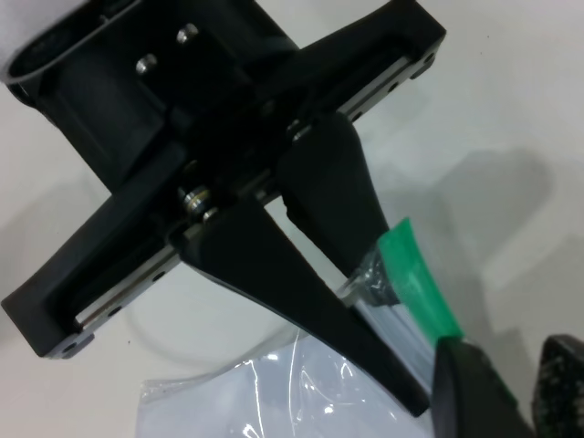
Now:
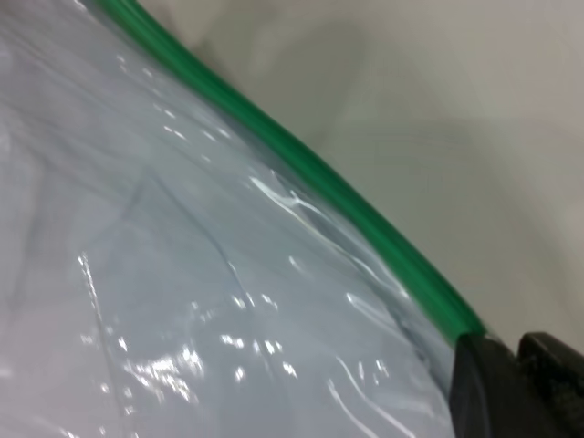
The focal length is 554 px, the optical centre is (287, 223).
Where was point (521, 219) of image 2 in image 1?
out of view
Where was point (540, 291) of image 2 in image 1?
out of view
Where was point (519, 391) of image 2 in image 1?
on the gripper
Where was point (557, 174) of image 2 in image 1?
out of view
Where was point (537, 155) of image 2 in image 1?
out of view
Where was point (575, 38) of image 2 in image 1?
out of view
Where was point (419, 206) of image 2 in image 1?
out of view
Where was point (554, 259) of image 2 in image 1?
out of view
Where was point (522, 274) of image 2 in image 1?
out of view
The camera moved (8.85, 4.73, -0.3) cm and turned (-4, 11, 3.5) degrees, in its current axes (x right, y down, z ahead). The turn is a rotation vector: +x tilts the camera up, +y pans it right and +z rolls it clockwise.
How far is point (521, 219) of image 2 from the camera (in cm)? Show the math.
Same point in image 1: out of view, so can't triangulate
Estimated depth: about 17.2 cm
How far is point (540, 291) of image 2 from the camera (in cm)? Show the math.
Same point in image 1: out of view, so can't triangulate
Estimated depth: about 16.3 cm
